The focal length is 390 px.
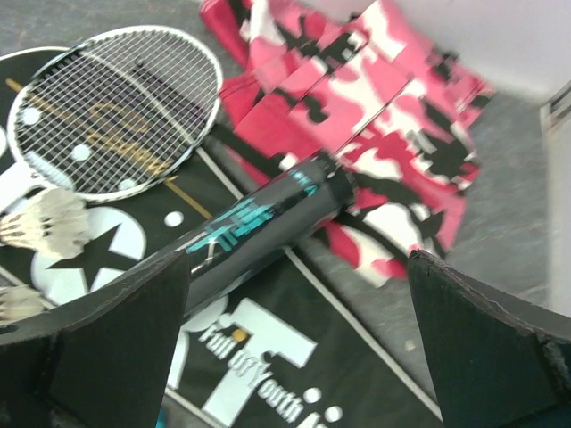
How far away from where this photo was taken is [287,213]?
0.35m

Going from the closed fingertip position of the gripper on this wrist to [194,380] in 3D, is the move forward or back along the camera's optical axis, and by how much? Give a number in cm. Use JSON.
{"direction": "forward", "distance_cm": 19.8}

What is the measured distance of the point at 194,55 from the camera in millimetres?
477

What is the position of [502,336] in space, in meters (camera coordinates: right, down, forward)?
(0.046, 0.026, 0.078)

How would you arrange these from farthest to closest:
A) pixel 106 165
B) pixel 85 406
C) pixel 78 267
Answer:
1. pixel 106 165
2. pixel 78 267
3. pixel 85 406

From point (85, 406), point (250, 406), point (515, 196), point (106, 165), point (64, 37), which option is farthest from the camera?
point (64, 37)

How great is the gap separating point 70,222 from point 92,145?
97 millimetres

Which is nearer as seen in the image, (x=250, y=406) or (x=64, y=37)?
(x=250, y=406)

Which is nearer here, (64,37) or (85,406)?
(85,406)

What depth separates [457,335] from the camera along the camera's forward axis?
0.10 metres

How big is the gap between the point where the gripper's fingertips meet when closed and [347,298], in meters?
0.26

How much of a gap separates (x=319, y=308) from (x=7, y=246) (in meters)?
0.31

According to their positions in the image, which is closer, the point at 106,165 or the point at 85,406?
the point at 85,406

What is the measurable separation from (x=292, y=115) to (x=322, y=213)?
13.2cm

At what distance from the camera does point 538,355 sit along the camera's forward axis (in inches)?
2.60

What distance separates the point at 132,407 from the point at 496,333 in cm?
9.0

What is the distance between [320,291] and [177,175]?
19.8cm

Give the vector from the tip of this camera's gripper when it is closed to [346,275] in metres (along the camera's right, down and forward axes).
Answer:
(0.060, 0.048, 0.256)

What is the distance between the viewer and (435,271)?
0.12 metres

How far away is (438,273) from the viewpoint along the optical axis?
0.12 m

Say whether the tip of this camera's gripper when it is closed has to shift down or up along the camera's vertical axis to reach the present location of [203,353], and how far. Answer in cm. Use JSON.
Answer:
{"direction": "down", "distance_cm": 11.1}

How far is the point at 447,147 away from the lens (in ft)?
1.43

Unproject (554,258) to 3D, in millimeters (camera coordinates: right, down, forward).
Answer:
(318, 52, 438)

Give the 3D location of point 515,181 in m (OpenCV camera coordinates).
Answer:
(0.288, -0.041, 0.469)

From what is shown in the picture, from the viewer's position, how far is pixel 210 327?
14.45 inches

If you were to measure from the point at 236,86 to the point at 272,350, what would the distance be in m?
0.29

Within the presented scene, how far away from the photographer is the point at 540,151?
49.1 cm
